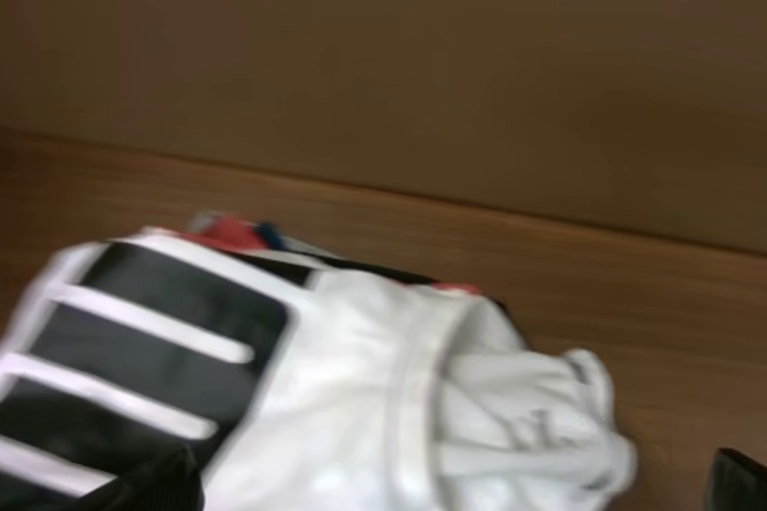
Question: how far forward along the tool axis is the fabric @ (412,450) relative to the finger tips
Give it in cm. Reply in plain English.
Answer: Roughly 9.4 cm.

Question: Could you tell me how far to the left or right the fabric @ (412,450) is from the fingers, in cm? Reply in plain English.
Answer: Around 1.8 cm left.

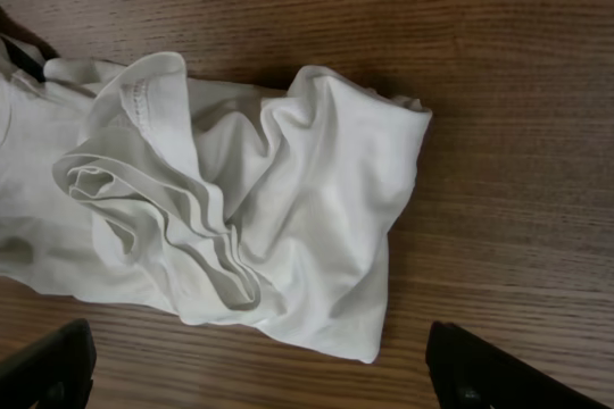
Question: how far forward along the tool axis is the white fabric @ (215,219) relative to the finger tips
Give it in cm. Reply in plain English.
Answer: Roughly 9.1 cm.

Question: Could you tell me how far to the left or right the white fabric is from the fingers, in cm? Reply in plain English.
Answer: Around 2.7 cm left.

